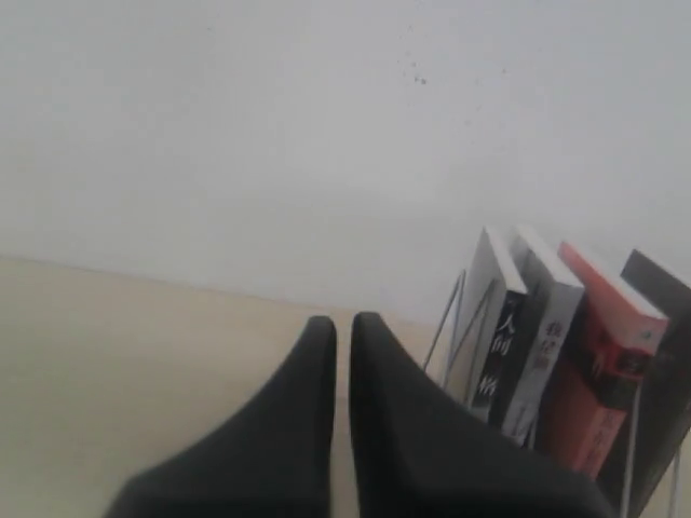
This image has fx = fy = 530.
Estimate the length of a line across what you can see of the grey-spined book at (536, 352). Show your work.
Physical span ≈ 12.8 cm
Edges: (527, 433), (549, 247)
Apparent span = √((549 - 527)² + (433 - 247)²) = 187 px
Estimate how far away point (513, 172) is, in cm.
64.1
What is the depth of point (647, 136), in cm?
61.8
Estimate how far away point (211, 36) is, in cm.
60.6
